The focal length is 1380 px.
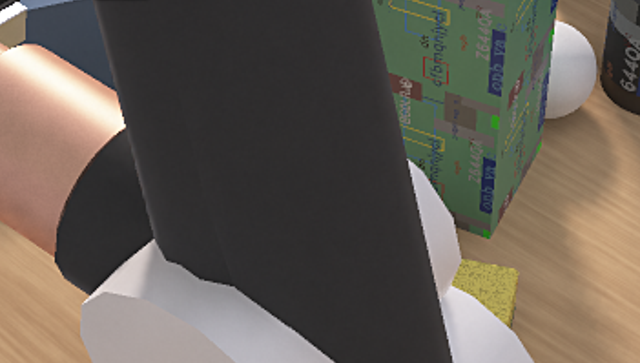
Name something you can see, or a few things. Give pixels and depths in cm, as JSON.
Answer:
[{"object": "box", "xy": [471, 8], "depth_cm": 63.5}]

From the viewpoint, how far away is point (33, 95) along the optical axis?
49.3cm

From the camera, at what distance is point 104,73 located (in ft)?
2.69

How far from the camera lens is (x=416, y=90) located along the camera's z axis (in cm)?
69.0

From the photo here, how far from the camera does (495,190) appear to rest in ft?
2.35

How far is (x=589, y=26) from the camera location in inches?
33.79

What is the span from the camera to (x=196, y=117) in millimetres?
383

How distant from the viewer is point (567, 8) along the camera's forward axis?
87.1 centimetres
